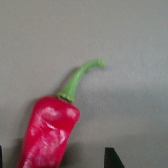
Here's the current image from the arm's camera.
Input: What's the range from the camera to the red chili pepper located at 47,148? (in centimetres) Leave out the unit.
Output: 14.5
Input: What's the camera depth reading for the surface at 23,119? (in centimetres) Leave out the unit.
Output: 16.6
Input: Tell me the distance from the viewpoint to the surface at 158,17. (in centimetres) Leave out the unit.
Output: 22.0
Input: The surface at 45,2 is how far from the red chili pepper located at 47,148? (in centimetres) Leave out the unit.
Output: 14.1
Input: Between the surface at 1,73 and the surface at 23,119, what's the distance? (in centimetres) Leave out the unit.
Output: 4.9
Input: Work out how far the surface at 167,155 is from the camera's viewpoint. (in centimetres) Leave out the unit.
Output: 20.4
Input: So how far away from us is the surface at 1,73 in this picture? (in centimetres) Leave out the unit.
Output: 16.4
